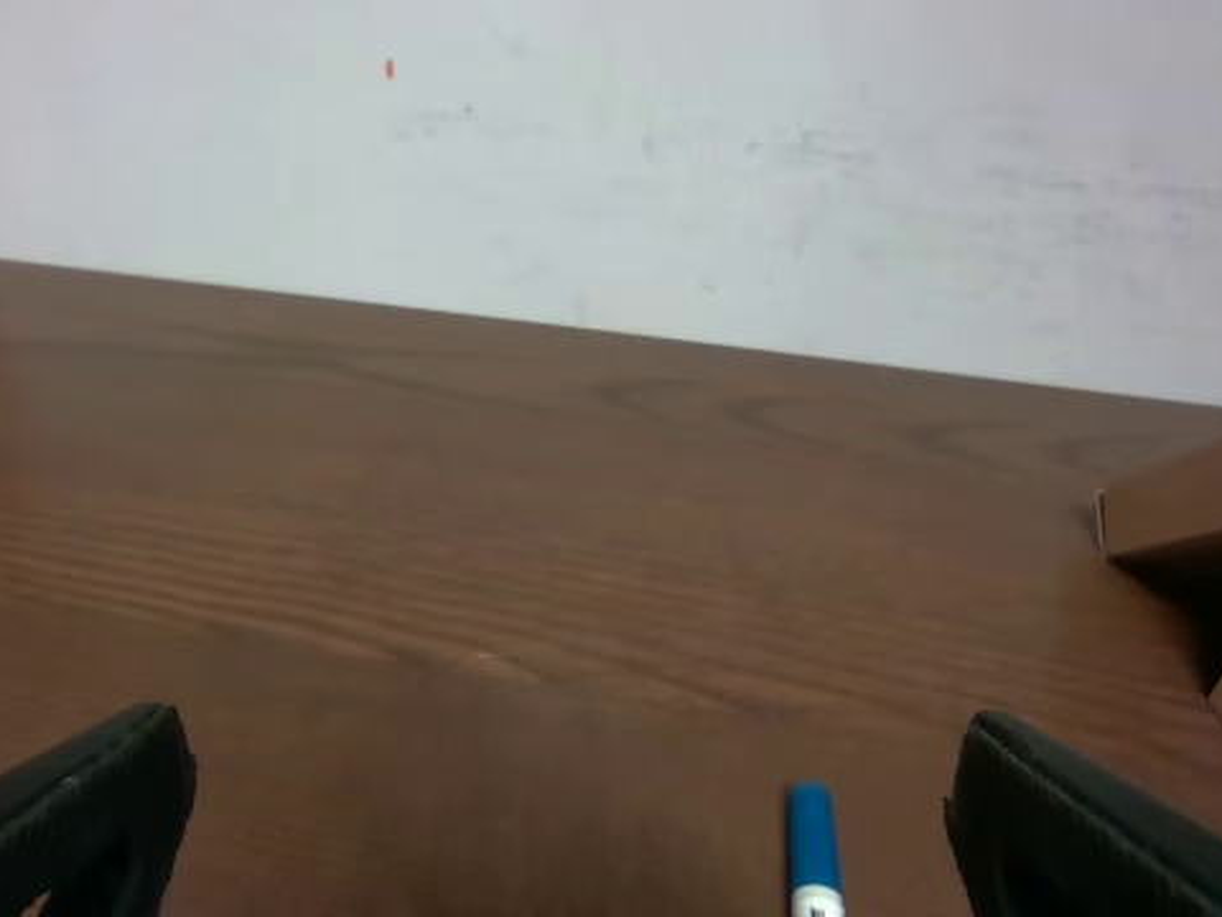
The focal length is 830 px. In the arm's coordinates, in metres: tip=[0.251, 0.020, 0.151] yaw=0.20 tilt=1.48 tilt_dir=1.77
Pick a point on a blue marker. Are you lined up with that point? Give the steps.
Blue marker: pixel (810, 829)
Where the gripper would land if lowered straight down: below the image
Offset right in the image ≈ 0.093 m
Offset up in the image ≈ 0.103 m
Image right, in the arm's axes = (cos(yaw), sin(yaw)) = (cos(0.20), sin(0.20)) = (0.980, 0.199)
Image up, in the arm's axes = (-sin(yaw), cos(yaw)) = (-0.199, 0.980)
Move = offset right × image right + offset up × image up = 0.093 × (0.980, 0.199) + 0.103 × (-0.199, 0.980) = (0.071, 0.119) m
Target = tip + move = (0.251, 0.020) + (0.071, 0.119) = (0.322, 0.139) m
Distance to move = √(0.071² + 0.119²) = 0.139 m
Lined up (within 0.02 m)? 0.139 ≥ 0.02, so no
